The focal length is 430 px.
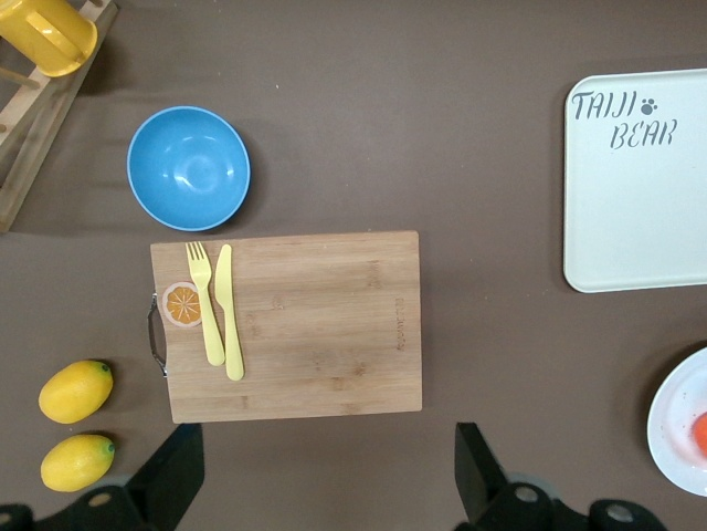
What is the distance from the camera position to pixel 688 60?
516 millimetres

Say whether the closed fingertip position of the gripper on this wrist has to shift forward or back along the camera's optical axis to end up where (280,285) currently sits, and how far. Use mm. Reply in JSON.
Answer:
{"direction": "forward", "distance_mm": 369}

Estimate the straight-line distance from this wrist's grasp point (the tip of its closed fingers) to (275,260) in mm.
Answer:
382

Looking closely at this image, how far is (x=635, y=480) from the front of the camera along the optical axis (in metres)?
0.604

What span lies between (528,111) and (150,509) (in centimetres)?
55.0

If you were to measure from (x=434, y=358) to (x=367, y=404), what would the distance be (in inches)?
4.19

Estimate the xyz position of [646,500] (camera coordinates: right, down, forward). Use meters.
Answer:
(0.416, 0.330, 0.609)

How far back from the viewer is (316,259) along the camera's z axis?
529mm

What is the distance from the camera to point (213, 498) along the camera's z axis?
0.588 metres

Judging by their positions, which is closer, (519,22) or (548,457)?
(519,22)

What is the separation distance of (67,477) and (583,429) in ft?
2.214

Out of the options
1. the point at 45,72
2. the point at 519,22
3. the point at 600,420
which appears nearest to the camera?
the point at 45,72

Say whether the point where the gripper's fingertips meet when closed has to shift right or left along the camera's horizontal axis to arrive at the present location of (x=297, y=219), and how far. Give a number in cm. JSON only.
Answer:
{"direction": "left", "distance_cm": 6.3}

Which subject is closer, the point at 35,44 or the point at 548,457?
the point at 35,44

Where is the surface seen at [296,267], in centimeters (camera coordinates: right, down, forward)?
(-7.5, -0.4, 53.0)

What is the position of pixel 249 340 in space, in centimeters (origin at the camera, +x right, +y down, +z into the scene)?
(-13.7, 8.8, 54.3)

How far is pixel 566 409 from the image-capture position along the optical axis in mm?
583

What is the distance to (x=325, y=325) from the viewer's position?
0.542 metres

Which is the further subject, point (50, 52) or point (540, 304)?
point (540, 304)

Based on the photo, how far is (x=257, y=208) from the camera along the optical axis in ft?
1.737

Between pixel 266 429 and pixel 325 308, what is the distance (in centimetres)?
18.9

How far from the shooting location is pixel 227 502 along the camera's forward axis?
58.9 cm

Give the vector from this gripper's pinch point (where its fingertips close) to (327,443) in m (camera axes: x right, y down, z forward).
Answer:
(-0.030, 0.172, 0.415)

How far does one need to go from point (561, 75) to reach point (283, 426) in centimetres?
56.8

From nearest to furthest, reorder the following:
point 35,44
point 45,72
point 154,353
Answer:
point 35,44 → point 45,72 → point 154,353

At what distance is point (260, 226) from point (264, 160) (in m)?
0.080

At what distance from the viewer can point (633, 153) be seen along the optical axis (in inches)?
20.98
